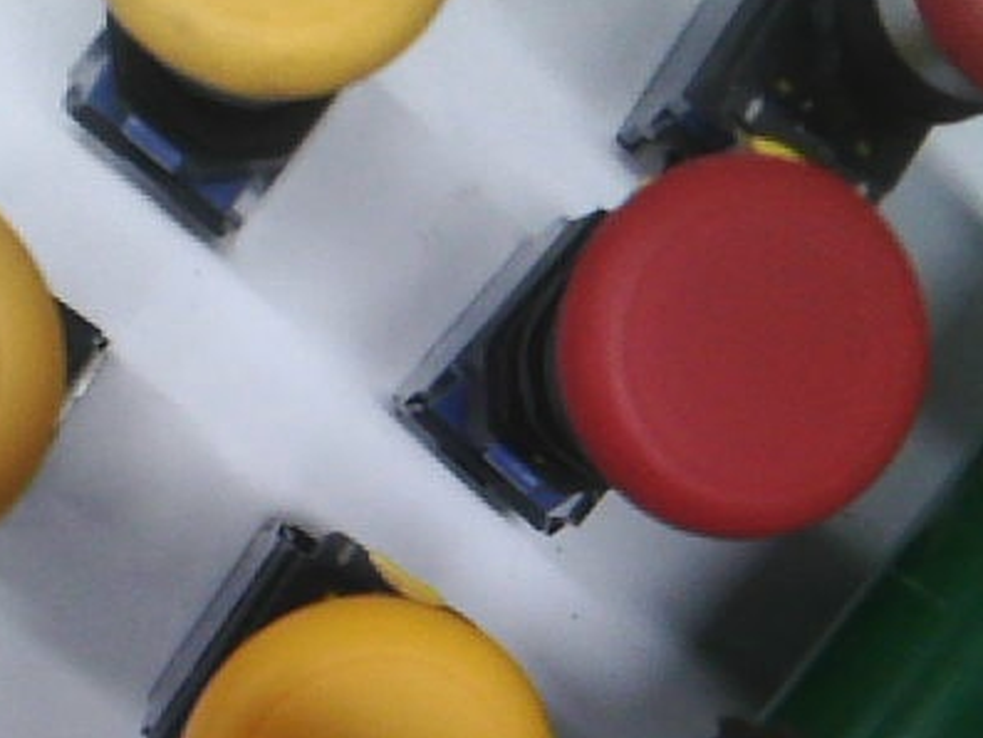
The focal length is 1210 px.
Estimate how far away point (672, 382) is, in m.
0.12
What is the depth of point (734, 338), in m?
0.12
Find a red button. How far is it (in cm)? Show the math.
Position in the image: (744, 323)
Edges: (742, 154), (742, 536)
Apparent span = 536 - 154 = 382 px
True span ≈ 3.8 cm
Distance = focal length × true span / apparent span = 1210 × 3.8 / 382 = 12.0 cm
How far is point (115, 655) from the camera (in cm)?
18.7
